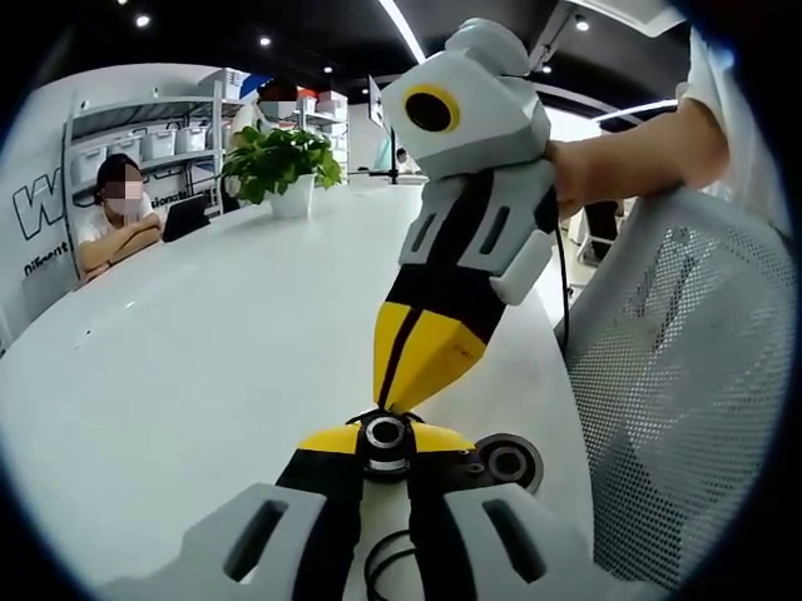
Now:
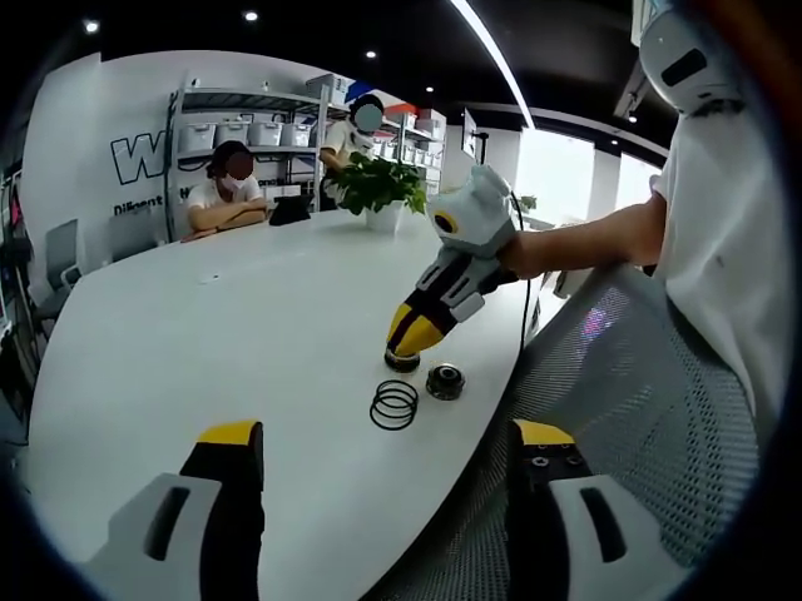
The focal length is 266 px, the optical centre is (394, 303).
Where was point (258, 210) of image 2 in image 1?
[151, 229]
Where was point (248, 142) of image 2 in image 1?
[142, 157]
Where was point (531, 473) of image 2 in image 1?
on the gripper
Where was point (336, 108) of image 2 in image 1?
[231, 103]
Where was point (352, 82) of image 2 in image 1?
[247, 75]
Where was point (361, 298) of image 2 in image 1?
[273, 318]
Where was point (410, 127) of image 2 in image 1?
[310, 111]
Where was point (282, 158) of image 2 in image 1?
[181, 169]
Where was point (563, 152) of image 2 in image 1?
hidden
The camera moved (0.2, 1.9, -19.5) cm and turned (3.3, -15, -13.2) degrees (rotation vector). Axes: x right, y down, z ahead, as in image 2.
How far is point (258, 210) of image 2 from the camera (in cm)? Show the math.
In image 1: (151, 229)
Lens distortion: too large to triangulate
Depth ≈ 106.6 cm
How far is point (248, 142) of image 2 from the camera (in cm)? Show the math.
In image 1: (142, 157)
Lens distortion: too large to triangulate
Depth ≈ 174.5 cm
